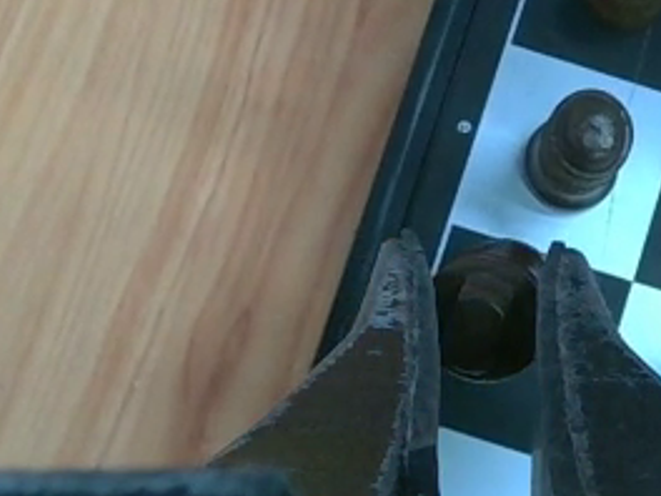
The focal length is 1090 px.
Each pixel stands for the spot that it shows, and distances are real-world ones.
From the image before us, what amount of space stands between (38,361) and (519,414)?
0.517ft

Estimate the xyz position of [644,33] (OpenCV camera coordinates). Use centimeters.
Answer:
(5.9, -4.0, 19.7)

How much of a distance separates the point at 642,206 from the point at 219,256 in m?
0.085

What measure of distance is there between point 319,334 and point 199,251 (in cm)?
2.9

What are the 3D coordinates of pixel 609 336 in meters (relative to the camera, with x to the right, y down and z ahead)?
(0.028, 0.009, 0.108)

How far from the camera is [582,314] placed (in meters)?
0.114

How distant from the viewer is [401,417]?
90 mm

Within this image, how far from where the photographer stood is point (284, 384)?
0.734 ft

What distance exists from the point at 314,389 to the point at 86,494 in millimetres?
60

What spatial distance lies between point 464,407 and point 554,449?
0.035 feet

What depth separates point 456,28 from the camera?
20.0 centimetres

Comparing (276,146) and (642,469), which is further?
(276,146)

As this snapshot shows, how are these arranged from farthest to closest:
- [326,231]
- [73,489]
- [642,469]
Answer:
1. [326,231]
2. [642,469]
3. [73,489]

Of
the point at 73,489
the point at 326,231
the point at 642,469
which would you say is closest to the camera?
the point at 73,489

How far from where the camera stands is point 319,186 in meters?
0.224

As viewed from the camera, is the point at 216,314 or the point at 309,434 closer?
the point at 309,434

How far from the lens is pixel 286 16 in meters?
0.226

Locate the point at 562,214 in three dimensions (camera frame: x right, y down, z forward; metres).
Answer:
(0.043, -0.006, 0.197)

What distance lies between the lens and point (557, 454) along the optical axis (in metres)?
0.083

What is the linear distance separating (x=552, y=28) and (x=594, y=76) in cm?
1.2

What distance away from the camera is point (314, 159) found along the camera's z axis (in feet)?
0.736

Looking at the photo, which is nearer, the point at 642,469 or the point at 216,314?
the point at 642,469

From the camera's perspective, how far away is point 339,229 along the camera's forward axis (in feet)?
0.733
